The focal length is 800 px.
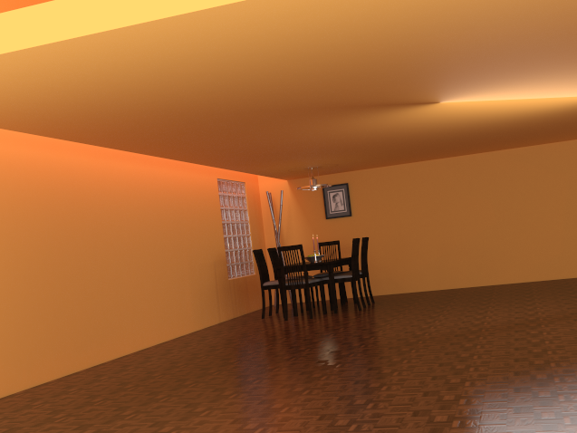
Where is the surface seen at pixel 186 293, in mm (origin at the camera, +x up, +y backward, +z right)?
(-818, -8415, -1081)

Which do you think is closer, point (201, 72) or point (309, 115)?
point (201, 72)

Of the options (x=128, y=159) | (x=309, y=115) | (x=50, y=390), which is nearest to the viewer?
(x=50, y=390)

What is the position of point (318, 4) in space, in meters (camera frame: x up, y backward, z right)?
(0.83, -3.17, 0.11)

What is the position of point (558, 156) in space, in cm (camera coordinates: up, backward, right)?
(75, -1032, 338)

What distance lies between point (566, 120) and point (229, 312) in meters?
4.30

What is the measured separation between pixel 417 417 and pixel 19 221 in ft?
11.3

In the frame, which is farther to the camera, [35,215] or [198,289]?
[198,289]

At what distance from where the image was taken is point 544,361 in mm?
4475

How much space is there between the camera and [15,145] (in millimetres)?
5759

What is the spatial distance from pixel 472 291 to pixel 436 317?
270 cm

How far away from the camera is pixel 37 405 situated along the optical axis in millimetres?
4774

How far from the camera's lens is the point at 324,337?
672 cm

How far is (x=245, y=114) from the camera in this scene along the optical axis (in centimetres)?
549

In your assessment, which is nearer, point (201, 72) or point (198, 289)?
point (201, 72)

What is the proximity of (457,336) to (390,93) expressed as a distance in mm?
1849

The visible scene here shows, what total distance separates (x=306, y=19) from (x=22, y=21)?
1.17 meters

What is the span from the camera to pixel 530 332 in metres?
5.69

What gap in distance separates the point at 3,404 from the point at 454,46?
343 cm

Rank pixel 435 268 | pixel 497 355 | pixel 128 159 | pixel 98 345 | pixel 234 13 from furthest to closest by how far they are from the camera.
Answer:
pixel 435 268 → pixel 128 159 → pixel 98 345 → pixel 497 355 → pixel 234 13

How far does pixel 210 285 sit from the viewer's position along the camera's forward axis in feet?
29.9

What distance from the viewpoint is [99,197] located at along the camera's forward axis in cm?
686

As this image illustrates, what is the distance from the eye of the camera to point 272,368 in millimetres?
5295
